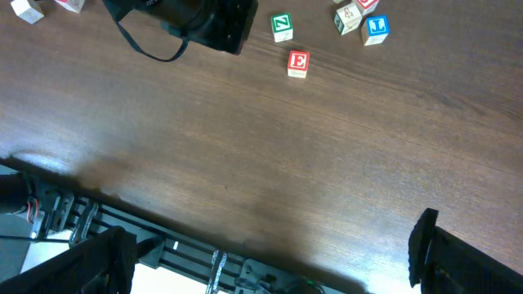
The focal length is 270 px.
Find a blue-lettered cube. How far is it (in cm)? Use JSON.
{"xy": [374, 29], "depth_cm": 40.6}
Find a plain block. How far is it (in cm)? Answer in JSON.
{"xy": [347, 17], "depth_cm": 41.2}
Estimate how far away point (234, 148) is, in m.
0.440
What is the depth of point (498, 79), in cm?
40.8
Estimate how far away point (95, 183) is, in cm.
45.8
